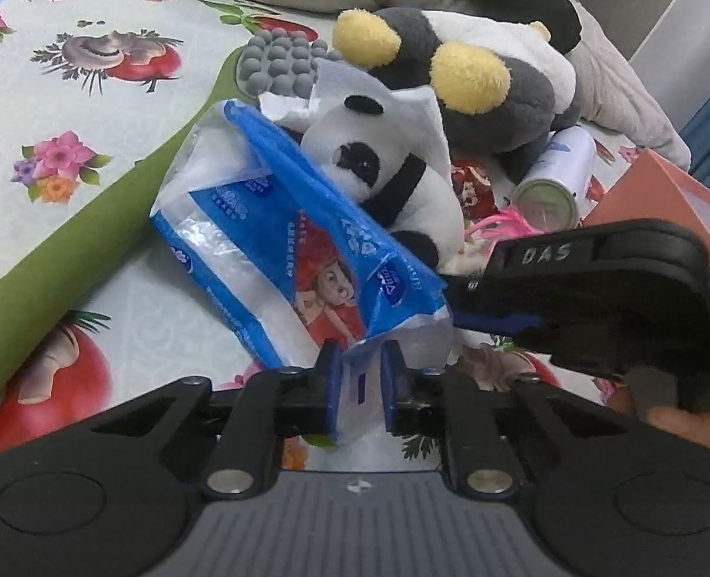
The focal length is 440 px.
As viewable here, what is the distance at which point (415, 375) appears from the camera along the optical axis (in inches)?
4.26

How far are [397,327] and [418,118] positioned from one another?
0.367ft

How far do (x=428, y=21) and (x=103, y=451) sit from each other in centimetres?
37.4

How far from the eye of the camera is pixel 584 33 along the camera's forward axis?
0.867 meters

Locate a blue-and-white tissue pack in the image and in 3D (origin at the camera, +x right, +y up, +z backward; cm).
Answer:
[269,232], at (-3.7, 2.4, -18.9)

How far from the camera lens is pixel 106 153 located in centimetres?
22.3

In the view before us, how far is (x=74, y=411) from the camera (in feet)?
0.476

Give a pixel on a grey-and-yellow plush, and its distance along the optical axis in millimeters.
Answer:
(481, 67), 257 millimeters

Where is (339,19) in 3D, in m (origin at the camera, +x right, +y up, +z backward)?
(-0.013, 0.212, -0.303)

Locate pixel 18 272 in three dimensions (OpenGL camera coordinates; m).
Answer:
(-0.136, 0.003, -0.140)

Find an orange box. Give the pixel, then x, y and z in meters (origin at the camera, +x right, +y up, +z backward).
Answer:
[669, 202], at (0.225, 0.056, -0.252)

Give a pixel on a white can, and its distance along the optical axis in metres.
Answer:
(557, 179), 0.312 metres

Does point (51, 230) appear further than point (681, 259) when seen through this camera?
Yes

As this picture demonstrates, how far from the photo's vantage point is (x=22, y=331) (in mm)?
136

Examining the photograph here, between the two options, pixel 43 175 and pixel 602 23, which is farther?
pixel 602 23

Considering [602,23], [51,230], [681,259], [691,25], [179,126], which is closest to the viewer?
[681,259]

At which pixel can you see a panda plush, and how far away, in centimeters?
[392,155], 21.3 centimeters

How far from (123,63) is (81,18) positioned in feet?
0.291

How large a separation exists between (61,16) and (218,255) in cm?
30.5

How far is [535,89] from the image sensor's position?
0.292 metres

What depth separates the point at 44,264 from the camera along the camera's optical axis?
149 mm

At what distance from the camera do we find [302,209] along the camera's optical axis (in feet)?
0.574
